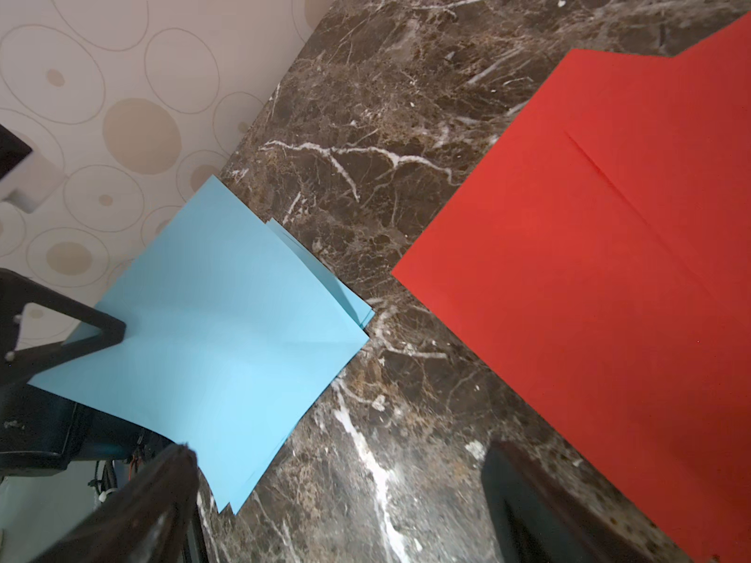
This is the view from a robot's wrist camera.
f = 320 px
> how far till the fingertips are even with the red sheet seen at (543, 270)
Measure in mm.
102 mm or so.
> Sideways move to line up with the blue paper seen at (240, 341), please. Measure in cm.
About 8.2 cm to the left, I think.
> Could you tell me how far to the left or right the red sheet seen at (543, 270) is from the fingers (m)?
Should be 0.115 m to the right.
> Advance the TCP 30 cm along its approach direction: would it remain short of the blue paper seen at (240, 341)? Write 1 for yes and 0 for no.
0
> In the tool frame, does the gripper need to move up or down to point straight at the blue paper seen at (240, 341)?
It's down in the gripper's frame.
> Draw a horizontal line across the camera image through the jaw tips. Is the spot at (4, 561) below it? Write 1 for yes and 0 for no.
1.
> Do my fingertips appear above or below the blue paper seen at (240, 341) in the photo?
In the photo, the fingertips are below the blue paper seen at (240, 341).
